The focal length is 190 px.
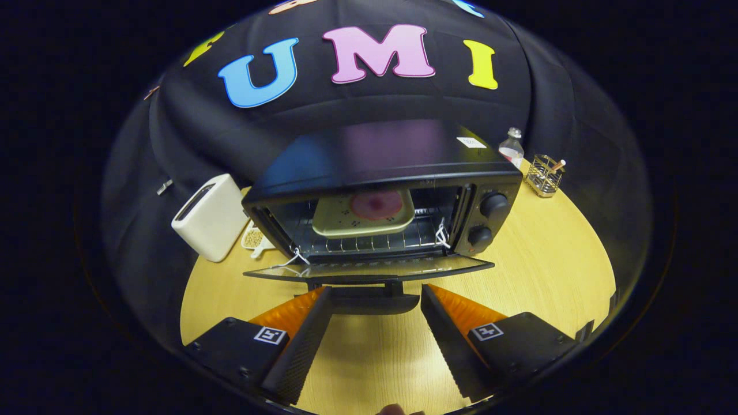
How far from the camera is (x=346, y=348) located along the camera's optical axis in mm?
213

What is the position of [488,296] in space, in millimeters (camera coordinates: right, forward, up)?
(184, 240, -152)

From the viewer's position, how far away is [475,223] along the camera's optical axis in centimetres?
22.2

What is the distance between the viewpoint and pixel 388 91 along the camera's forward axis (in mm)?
523

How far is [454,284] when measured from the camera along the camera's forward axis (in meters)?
0.272

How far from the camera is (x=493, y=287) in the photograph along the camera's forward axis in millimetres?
249

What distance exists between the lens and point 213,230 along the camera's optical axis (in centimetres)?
34.0

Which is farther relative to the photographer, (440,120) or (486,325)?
(440,120)

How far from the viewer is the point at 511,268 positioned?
263 millimetres

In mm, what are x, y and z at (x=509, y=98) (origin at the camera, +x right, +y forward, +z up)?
(616, 520, 610)

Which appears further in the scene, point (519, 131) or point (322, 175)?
point (519, 131)

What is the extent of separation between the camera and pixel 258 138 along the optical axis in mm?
573

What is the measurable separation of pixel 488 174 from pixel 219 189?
1.781 feet

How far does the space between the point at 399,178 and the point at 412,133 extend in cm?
13.9

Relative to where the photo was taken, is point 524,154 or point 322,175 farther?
point 524,154

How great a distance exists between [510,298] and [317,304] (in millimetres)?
299

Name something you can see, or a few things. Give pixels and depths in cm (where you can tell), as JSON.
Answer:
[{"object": "pink round food", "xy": [377, 203], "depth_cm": 33.0}, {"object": "wooden table", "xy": [548, 271]}, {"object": "pale tray", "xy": [337, 222], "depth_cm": 31.0}]

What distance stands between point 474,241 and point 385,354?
8.95 inches
